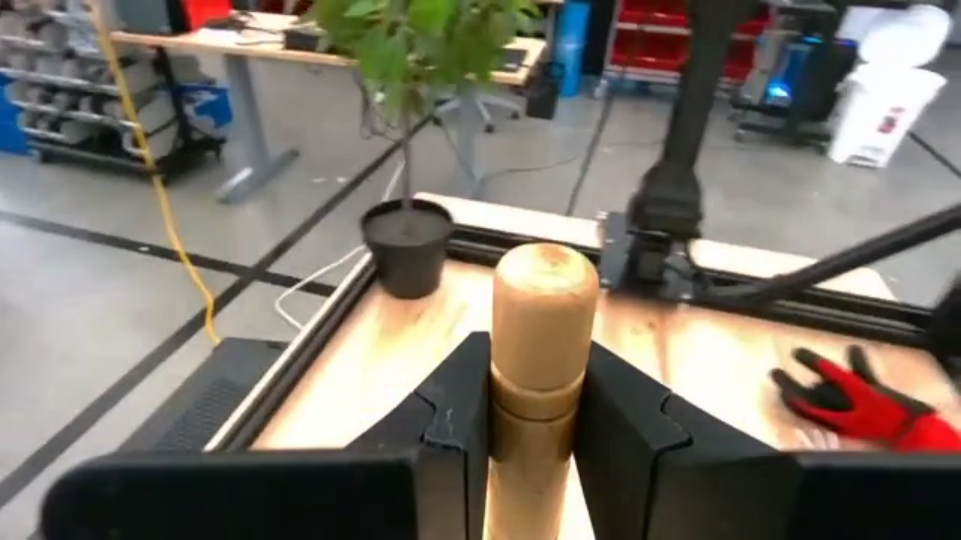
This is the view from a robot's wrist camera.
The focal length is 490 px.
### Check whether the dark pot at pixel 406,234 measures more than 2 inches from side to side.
yes

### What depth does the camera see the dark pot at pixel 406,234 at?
24.7 inches

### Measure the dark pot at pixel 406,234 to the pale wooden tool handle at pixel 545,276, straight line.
22.3 inches

